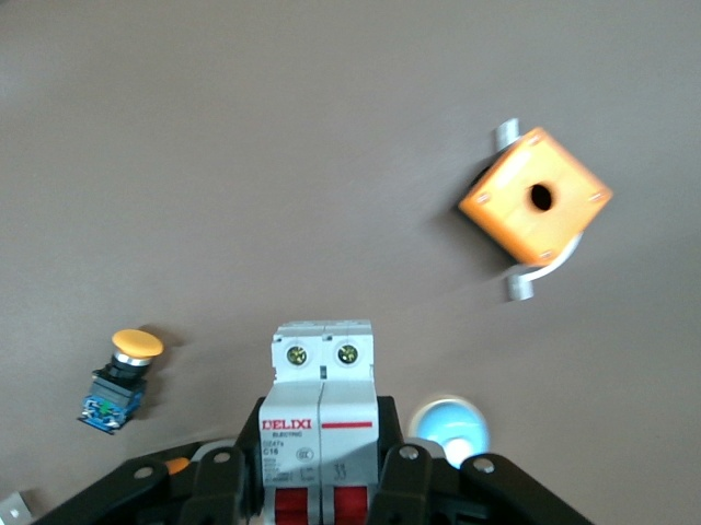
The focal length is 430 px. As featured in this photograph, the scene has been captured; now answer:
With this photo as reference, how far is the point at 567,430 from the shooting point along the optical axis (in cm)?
38.0

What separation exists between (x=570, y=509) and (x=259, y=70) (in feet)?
1.239

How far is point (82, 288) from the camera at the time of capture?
0.366 m

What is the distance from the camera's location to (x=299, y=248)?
37.0 cm

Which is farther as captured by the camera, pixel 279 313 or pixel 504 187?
pixel 279 313

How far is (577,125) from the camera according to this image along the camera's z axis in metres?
0.377

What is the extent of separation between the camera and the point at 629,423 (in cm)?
38.1

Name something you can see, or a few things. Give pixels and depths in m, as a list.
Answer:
- circuit breaker (321, 372): 0.149 m

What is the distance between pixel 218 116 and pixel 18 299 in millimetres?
236

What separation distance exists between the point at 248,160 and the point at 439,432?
0.914 ft

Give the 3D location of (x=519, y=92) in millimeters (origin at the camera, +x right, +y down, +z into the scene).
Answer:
(148, -153, 374)

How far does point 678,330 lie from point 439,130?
283mm

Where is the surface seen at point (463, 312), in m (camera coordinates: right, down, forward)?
(0.098, 0.043, 0.375)

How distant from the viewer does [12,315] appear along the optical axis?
0.364 m

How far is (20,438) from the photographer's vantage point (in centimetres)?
36.6

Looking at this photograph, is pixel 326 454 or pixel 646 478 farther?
pixel 646 478

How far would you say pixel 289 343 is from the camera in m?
0.148

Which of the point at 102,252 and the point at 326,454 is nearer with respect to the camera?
the point at 326,454
